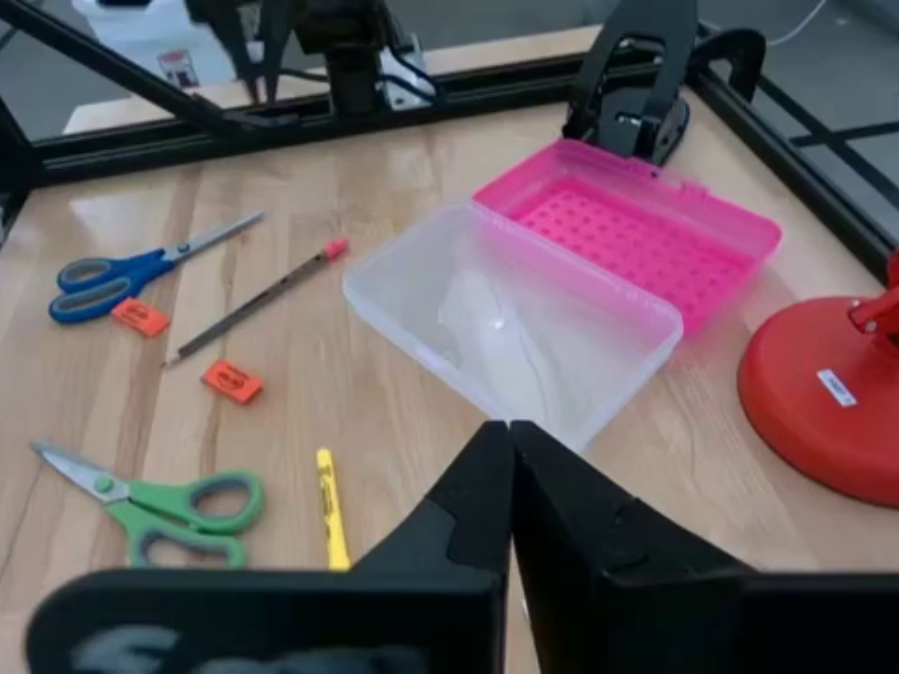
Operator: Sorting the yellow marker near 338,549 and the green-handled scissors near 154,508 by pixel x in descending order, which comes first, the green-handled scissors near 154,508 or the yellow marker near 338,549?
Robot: the yellow marker
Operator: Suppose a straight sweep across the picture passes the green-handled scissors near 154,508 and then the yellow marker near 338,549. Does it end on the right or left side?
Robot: right
